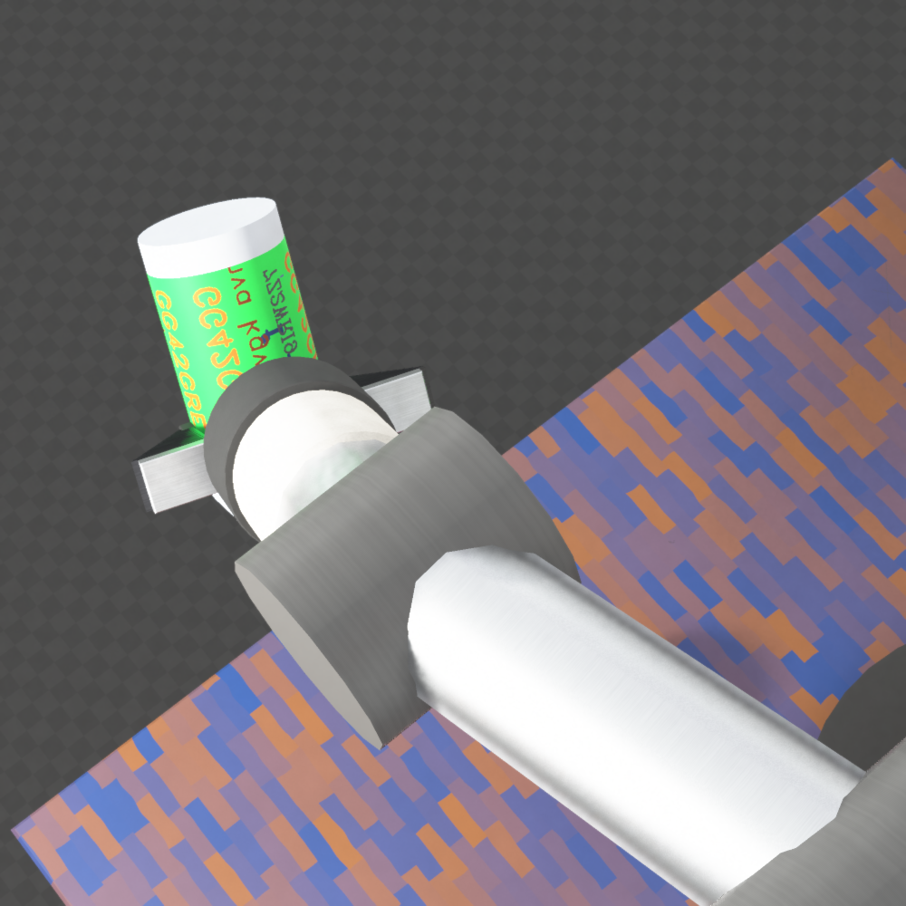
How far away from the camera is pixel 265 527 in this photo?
2.941 feet

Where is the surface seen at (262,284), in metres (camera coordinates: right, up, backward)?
(-0.085, 0.075, -1.014)

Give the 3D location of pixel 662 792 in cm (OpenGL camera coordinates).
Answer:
(6.6, -10.7, -72.2)

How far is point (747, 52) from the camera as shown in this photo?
221.4 cm

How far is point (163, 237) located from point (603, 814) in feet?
1.291

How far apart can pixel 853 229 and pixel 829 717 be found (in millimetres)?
326

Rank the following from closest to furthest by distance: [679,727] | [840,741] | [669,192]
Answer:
[679,727] → [840,741] → [669,192]

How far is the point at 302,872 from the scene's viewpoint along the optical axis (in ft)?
4.217

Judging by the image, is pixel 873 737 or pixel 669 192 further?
pixel 669 192

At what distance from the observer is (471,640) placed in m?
0.773

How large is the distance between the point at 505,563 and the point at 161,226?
1.072 ft

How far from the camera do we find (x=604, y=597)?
134.0cm

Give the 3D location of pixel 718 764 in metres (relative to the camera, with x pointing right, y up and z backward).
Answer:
(0.083, -0.098, -0.717)

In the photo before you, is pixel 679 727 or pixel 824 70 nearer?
pixel 679 727

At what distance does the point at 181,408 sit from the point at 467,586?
4.405 feet

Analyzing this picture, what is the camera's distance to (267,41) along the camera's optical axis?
2257mm

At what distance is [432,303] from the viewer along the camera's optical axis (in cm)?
212.5

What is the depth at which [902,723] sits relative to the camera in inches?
50.67

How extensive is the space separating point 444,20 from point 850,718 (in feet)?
3.780

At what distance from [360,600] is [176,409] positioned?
52.53 inches

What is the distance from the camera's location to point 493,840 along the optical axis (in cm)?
128.5

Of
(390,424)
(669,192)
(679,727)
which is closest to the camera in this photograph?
(679,727)

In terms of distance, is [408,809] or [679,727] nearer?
[679,727]
